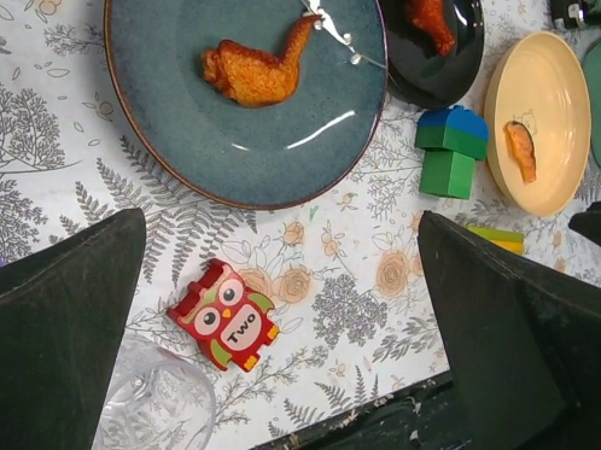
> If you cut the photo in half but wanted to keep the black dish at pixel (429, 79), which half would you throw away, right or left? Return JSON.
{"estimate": "left"}
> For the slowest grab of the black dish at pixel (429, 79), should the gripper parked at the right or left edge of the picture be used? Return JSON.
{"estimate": "left"}
